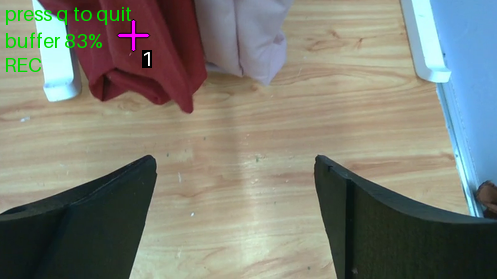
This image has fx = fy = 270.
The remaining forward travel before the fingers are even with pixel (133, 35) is seven centimetres.
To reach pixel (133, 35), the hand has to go left.
